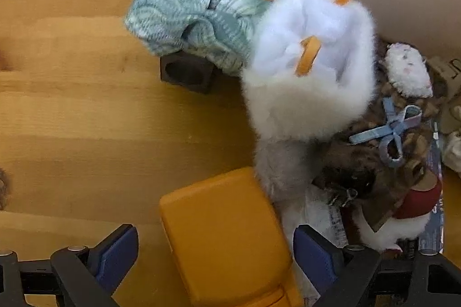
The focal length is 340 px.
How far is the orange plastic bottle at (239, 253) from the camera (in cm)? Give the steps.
Physical span: about 4.9 cm
Endpoints: (179, 274), (285, 238)
Span in the image = sqrt((285 - 179)^2 + (274 - 238)^2) = 112 px
Depth = focal length * physical span / span in the image = 340 * 4.9 / 112 = 14.9 cm
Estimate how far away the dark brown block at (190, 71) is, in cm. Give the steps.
Physical span: about 3.5 cm
Endpoints: (160, 62), (215, 80)
Span in the image = sqrt((215 - 160)^2 + (80 - 62)^2) = 58 px
Depth = focal length * physical span / span in the image = 340 * 3.5 / 58 = 20.5 cm
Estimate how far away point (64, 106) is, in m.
0.199
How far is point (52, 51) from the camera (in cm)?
21.1
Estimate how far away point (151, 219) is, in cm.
18.4
